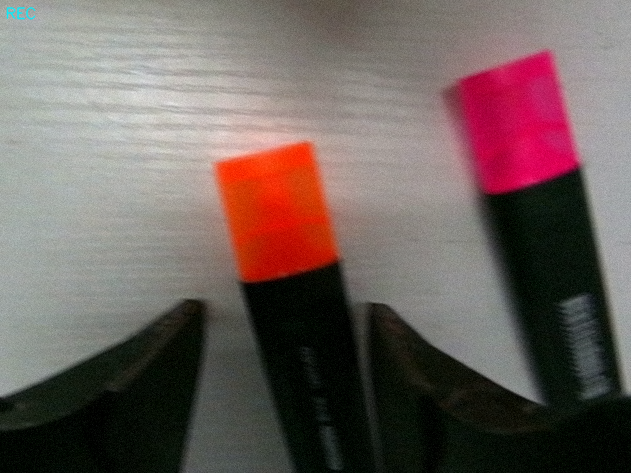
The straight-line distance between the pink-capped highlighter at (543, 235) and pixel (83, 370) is 11.8 cm.
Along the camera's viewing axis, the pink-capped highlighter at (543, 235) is 14.4 cm out.
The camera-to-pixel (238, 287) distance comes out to 15.0 cm.
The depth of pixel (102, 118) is 14.1 cm.
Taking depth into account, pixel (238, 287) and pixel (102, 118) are 5.9 cm apart.
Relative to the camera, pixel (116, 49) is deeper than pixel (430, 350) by 3.6 cm.
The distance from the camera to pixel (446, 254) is 15.7 cm.
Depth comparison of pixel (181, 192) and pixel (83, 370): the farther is pixel (181, 192).
